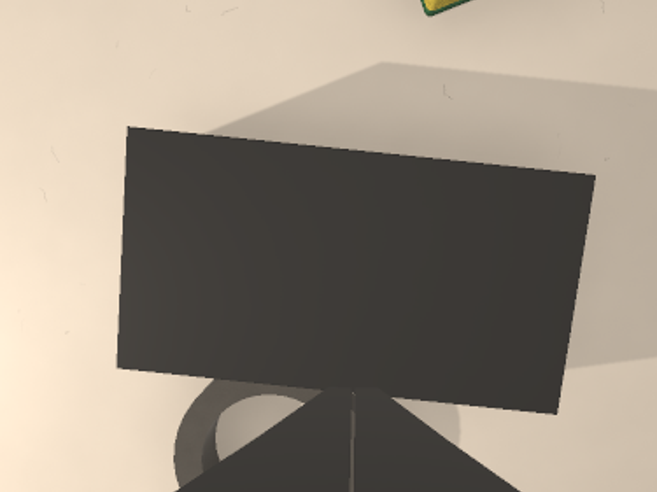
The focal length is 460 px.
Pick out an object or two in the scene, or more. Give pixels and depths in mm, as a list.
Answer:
- box (349, 268): 208 mm

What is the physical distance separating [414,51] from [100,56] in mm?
170

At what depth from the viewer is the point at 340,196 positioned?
207 millimetres

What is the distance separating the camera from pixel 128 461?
11.04 inches

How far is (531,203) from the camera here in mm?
200

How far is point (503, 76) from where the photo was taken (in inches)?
9.84

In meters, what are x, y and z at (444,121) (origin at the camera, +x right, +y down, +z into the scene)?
(0.064, -0.067, 0.254)

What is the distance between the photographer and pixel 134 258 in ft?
0.707

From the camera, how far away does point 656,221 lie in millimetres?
248

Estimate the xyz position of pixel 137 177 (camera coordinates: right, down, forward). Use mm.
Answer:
(-84, -30, 213)

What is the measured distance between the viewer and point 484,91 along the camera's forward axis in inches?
9.89

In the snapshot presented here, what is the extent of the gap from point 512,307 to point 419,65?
0.138 metres

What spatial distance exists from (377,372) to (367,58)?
0.165 m

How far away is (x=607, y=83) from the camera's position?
0.807 feet

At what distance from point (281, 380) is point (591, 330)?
0.582ft
